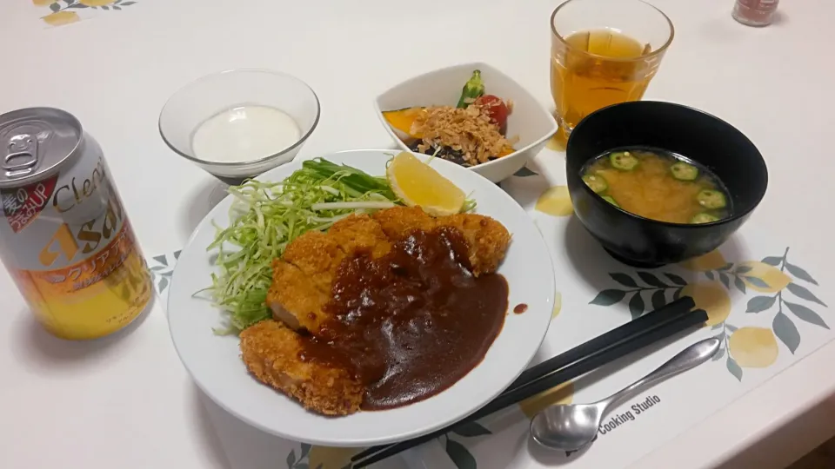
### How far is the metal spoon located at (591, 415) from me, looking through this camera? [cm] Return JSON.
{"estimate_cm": 44.3}

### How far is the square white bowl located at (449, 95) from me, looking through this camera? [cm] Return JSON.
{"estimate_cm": 62.0}

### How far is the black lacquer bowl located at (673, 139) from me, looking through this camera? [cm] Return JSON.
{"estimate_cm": 54.8}

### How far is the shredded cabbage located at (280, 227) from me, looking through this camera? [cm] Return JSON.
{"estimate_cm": 51.0}

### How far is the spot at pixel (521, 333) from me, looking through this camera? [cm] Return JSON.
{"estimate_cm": 43.9}

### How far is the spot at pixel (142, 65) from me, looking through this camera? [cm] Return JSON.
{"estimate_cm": 68.8}

